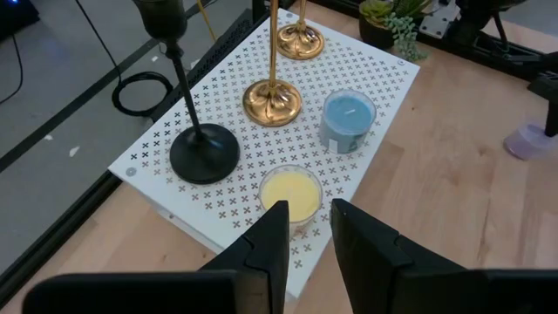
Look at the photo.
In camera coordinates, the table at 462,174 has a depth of 444 mm.
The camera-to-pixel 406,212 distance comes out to 410 mm.
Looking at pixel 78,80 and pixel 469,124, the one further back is pixel 78,80.
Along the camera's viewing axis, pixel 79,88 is 1586 mm out.
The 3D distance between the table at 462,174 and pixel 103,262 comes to 534 mm.
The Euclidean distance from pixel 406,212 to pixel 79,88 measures 1838 mm.
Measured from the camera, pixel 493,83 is 548 mm away.
